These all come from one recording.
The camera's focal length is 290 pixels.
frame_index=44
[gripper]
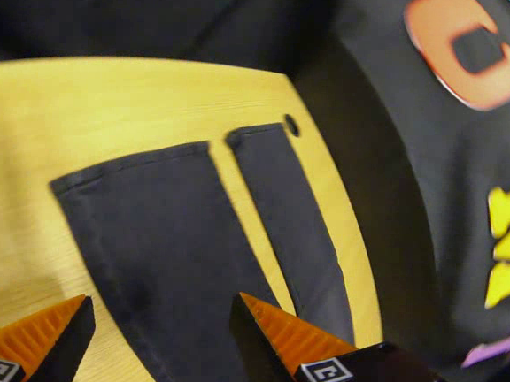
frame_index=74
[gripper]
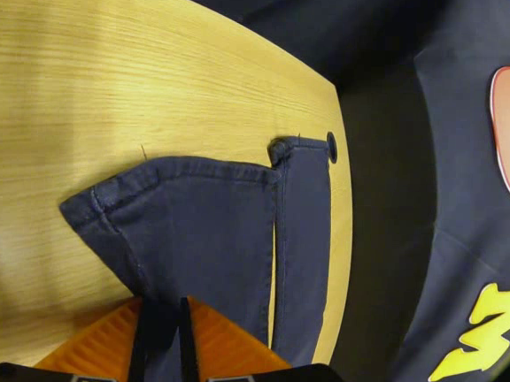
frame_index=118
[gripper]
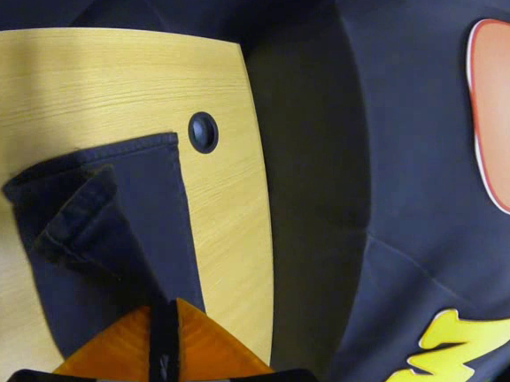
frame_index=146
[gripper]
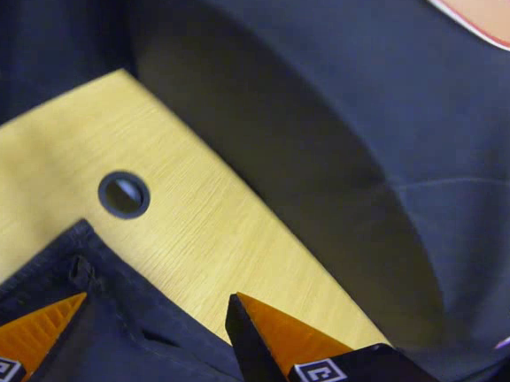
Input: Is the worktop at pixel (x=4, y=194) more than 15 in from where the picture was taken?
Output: no
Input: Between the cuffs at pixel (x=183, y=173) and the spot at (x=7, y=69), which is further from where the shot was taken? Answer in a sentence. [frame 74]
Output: Checking the spot at (x=7, y=69) against the cuffs at pixel (x=183, y=173), the farther from the camera turns out to be the cuffs at pixel (x=183, y=173).
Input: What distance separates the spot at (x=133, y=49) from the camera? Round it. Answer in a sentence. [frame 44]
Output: In camera coordinates, the spot at (x=133, y=49) has a depth of 24 in.
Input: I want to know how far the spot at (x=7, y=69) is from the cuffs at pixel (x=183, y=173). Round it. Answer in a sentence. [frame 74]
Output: The distance separating the spot at (x=7, y=69) and the cuffs at pixel (x=183, y=173) is roughly 5 in.
